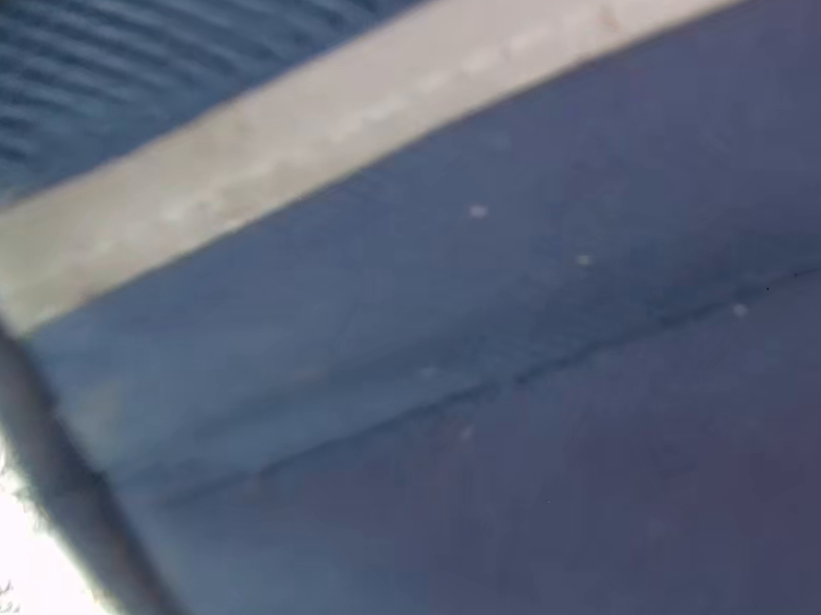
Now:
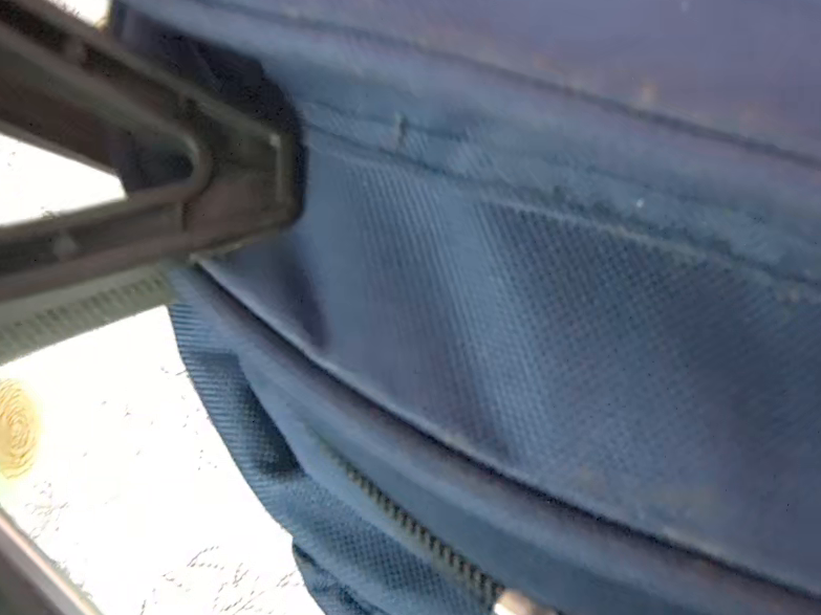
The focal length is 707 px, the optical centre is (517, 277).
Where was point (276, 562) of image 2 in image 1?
out of view
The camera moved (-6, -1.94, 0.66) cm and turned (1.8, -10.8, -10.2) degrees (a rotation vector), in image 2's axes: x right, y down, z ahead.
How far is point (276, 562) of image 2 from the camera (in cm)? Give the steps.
Match in image 1: out of view, so can't triangulate
Depth by eye ≈ 24.6 cm
